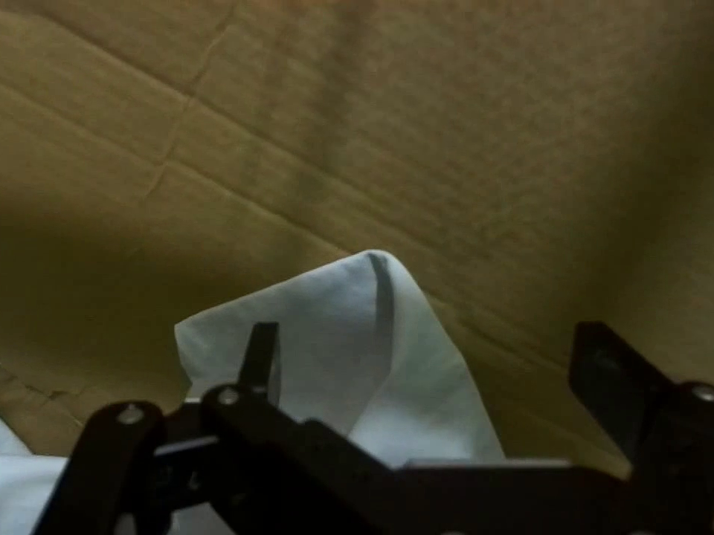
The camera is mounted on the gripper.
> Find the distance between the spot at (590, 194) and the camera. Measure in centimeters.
19.6
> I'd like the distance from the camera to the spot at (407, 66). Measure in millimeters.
184
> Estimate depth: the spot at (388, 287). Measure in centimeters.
22.0
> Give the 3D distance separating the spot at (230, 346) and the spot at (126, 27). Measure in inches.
5.3
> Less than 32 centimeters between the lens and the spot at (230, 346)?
Yes.
